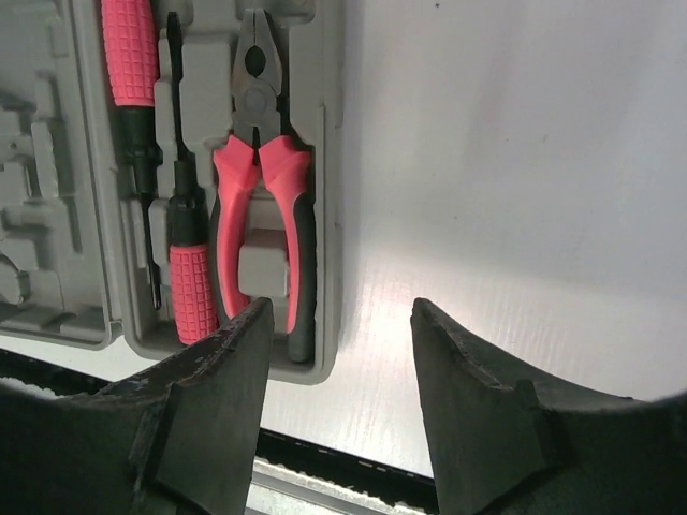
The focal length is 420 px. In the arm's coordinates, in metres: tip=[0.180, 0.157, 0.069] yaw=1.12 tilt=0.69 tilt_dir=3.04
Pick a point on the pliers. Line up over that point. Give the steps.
Pliers: pixel (282, 163)
Going straight down, the gripper lands at: (376, 261)
Offset right in the image: about -0.039 m
Offset up in the image: about 0.048 m
Image right, in the arm's axes = (cos(yaw), sin(yaw)) = (cos(1.12), sin(1.12)) = (0.436, 0.900)
Image up, in the arm's axes = (-sin(yaw), cos(yaw)) = (-0.900, 0.436)
Move = offset right * image right + offset up * image up = -0.039 * (0.436, 0.900) + 0.048 * (-0.900, 0.436) = (-0.060, -0.014) m
Target = tip + move = (0.180, 0.157) + (-0.060, -0.014) = (0.120, 0.143) m
Distance to move = sqrt((-0.060)^2 + (-0.014)^2) = 0.062 m
Lined up before moving (within 0.02 m)? 0.062 >= 0.02, so no
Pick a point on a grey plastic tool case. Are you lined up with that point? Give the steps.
Grey plastic tool case: pixel (75, 289)
Going straight down, the gripper lands at: (376, 261)
Offset right in the image: about -0.189 m
Offset up in the image: about -0.030 m
Image right, in the arm's axes = (cos(yaw), sin(yaw)) = (cos(1.12), sin(1.12)) = (0.436, 0.900)
Image up, in the arm's axes = (-sin(yaw), cos(yaw)) = (-0.900, 0.436)
Move = offset right * image right + offset up * image up = -0.189 * (0.436, 0.900) + (-0.030) * (-0.900, 0.436) = (-0.055, -0.183) m
Target = tip + move = (0.180, 0.157) + (-0.055, -0.183) = (0.125, -0.026) m
Distance to move = sqrt((-0.055)^2 + (-0.183)^2) = 0.191 m
Lined up (within 0.02 m)? 0.191 >= 0.02, so no
